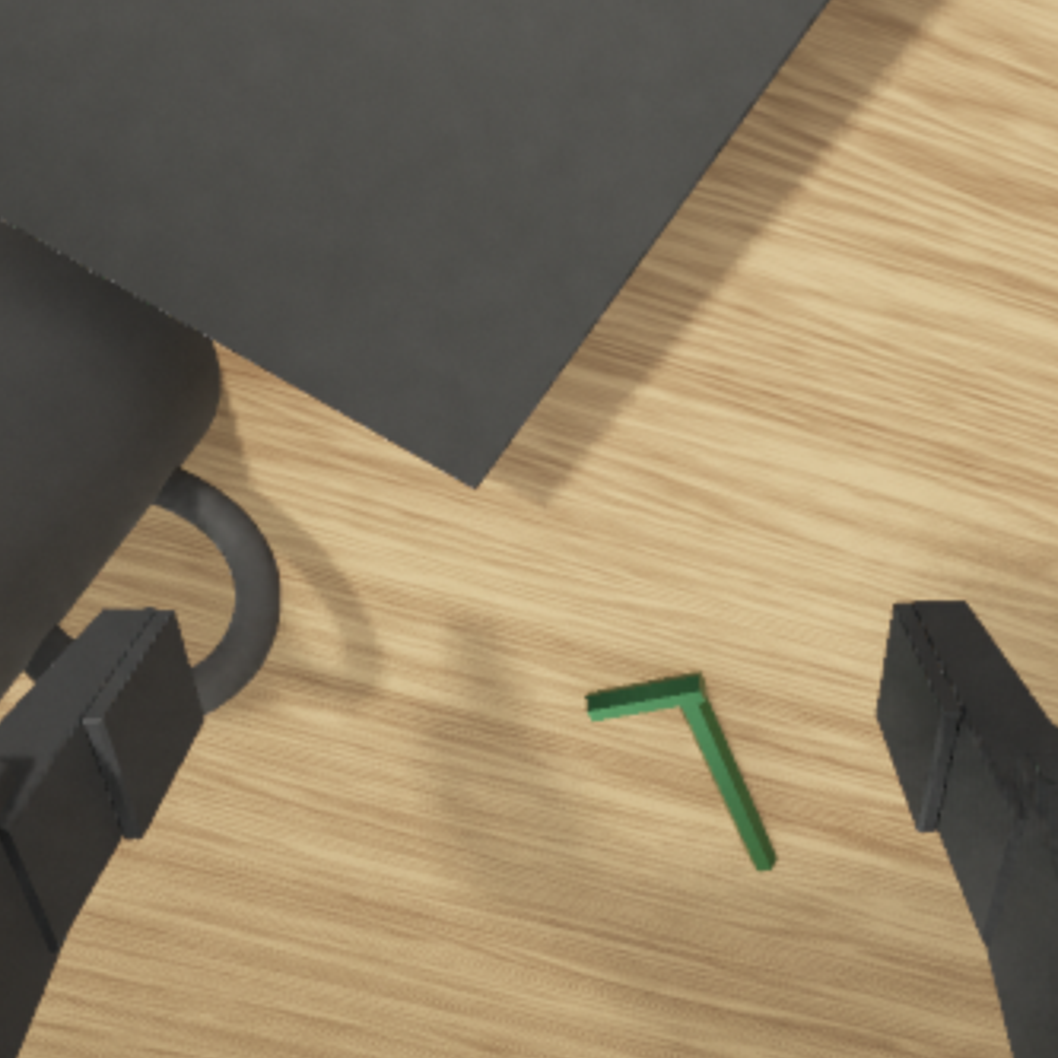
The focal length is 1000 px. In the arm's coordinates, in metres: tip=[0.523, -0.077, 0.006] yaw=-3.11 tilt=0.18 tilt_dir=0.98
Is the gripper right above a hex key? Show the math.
Hex key: pixel (706, 741)
Spot straight below the gripper: (610, 325)
Gap right in the image ~ 0.026 m
Gap up in the image ~ -0.121 m
Image right, in the arm's axes = (cos(yaw), sin(yaw)) = (cos(-3.11), sin(-3.11)) = (-1.000, -0.032)
Image up, in the arm's axes = (-sin(yaw), cos(yaw)) = (0.032, -1.000)
Move = gap right * image right + gap up * image up = 0.026 * (-1.000, -0.032) + (-0.121) * (0.032, -1.000) = (-0.030, 0.120) m
Target = tip + move = (0.523, -0.077) + (-0.030, 0.120) = (0.493, 0.043) m
Length of the move = sqrt((-0.030)**2 + 0.120**2) = 0.124 m
Lined up (within 0.02 m)? 0.124 >= 0.02, so no
